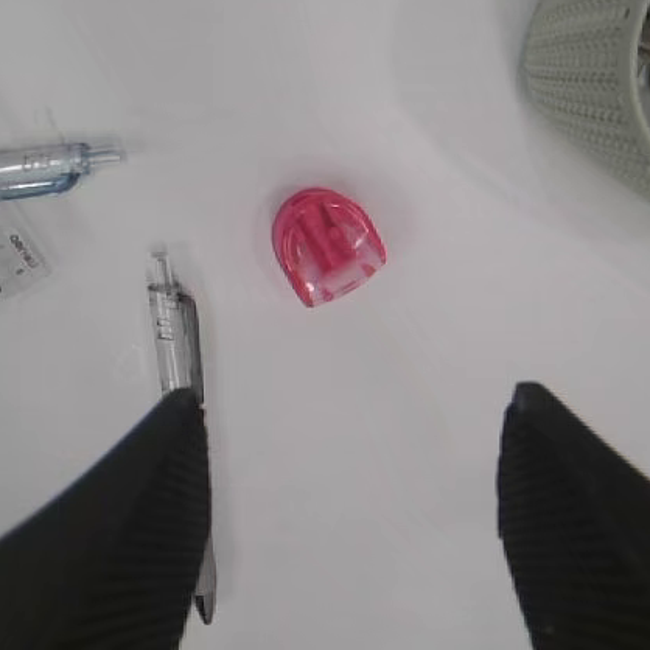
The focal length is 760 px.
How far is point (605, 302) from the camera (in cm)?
33.1
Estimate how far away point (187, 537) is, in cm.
10.4
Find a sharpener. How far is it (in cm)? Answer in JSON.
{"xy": [327, 244], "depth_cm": 27.7}
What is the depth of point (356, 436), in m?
0.313
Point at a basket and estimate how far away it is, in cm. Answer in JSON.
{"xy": [591, 76], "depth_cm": 22.9}
